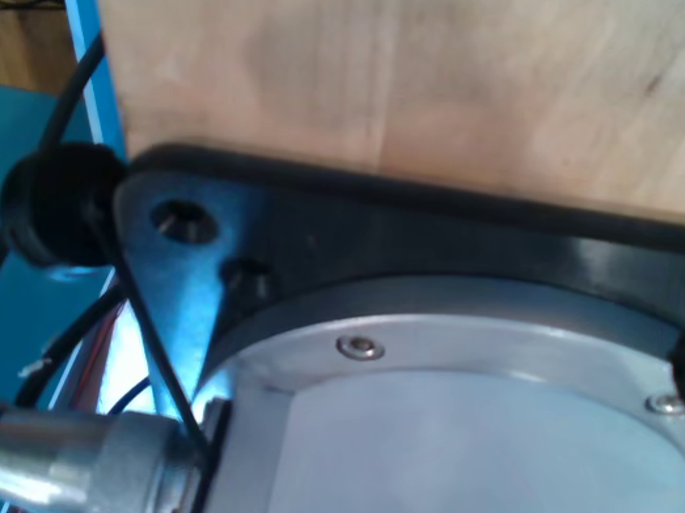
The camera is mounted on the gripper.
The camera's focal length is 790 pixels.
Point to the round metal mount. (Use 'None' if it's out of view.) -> 451,394
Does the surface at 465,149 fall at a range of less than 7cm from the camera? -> Nope
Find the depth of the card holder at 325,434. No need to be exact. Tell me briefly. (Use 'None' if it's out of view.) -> None
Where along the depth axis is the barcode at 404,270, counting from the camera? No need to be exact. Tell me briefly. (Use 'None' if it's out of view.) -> None
